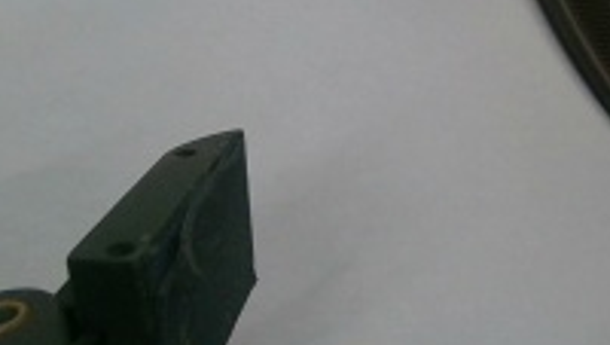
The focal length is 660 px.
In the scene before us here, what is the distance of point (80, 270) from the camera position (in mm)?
71

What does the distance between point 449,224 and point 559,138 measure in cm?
6.0

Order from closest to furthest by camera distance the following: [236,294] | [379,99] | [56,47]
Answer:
[236,294], [56,47], [379,99]

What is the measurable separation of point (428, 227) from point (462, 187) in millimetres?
19

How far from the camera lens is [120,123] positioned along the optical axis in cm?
16.9

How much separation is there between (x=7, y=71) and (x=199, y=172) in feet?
0.328

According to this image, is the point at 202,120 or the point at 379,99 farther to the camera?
the point at 379,99

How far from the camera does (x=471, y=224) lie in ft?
0.607

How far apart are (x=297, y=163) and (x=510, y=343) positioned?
0.242 feet

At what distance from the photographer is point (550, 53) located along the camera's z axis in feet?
0.771

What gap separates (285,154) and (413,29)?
0.235 ft

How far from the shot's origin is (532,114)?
0.708 feet

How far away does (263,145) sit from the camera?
0.178 m

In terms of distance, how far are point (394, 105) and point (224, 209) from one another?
0.116m

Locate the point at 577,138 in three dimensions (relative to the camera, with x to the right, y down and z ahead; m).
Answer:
(0.093, -0.012, 0.217)

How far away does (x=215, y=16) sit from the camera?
19.6cm

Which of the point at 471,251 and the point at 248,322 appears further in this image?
the point at 471,251

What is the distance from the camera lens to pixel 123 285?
0.230ft

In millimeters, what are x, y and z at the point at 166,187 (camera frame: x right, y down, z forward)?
(-17, 2, 84)

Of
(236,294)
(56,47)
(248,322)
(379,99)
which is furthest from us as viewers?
(379,99)

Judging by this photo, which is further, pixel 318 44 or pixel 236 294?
pixel 318 44

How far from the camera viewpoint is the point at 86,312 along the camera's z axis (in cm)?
7.2

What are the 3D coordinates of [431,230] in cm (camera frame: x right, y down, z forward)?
(3.5, 1.6, 18.0)
